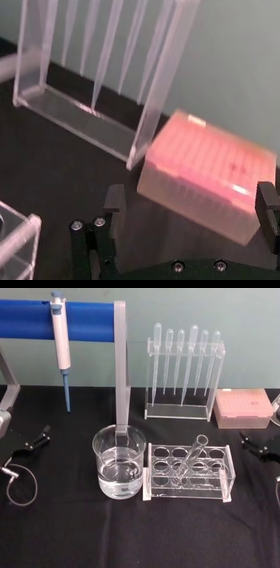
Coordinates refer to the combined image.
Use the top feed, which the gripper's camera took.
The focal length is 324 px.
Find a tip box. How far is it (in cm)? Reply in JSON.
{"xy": [208, 167], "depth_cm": 28.5}
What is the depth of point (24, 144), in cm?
32.2
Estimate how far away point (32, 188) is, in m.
0.279
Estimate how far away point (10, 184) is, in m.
0.277
